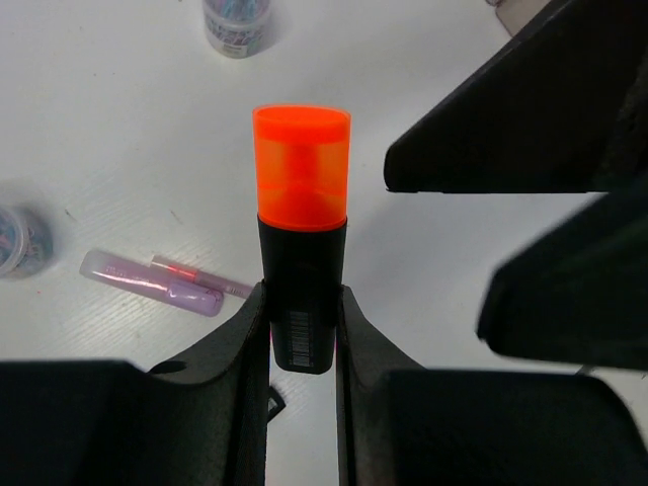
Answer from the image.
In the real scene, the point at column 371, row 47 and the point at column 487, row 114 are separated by 0.35 m, point to point.
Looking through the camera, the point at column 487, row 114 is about 0.10 m away.
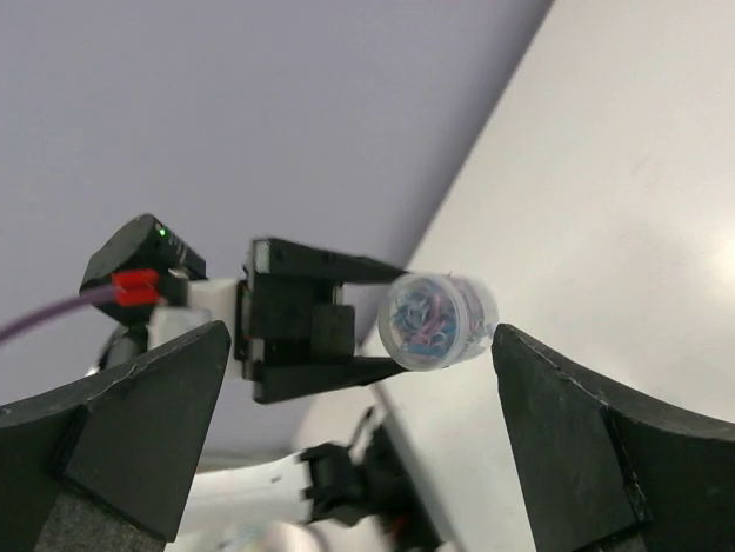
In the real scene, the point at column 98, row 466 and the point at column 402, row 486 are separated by 0.59 m, point to point.
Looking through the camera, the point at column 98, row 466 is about 0.08 m away.
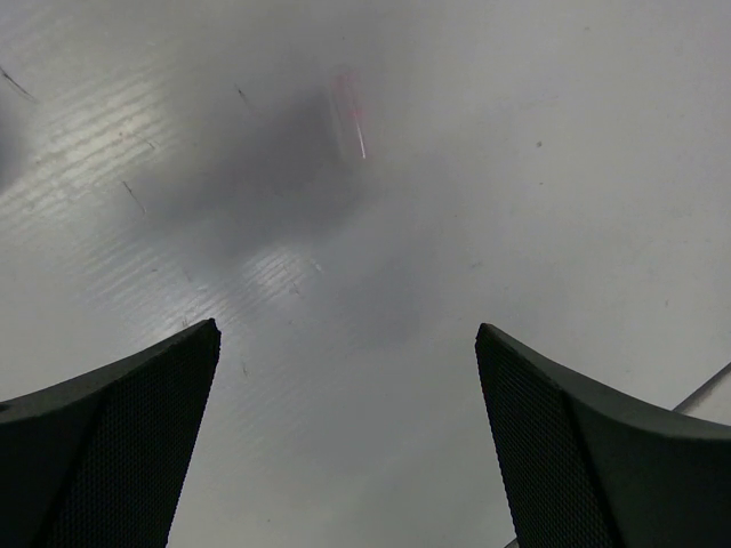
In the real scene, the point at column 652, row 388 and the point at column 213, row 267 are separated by 0.35 m, point to point.
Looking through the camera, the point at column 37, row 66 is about 0.16 m away.
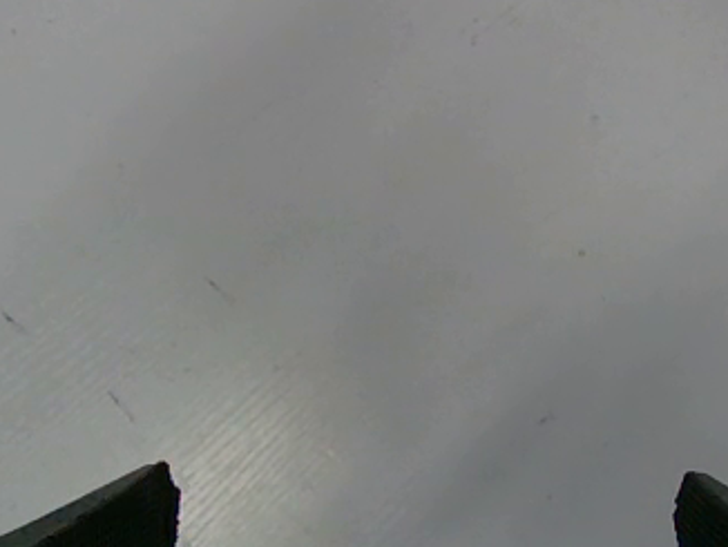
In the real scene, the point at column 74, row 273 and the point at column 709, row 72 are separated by 0.30 m, point to point.
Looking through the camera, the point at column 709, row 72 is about 0.41 m away.
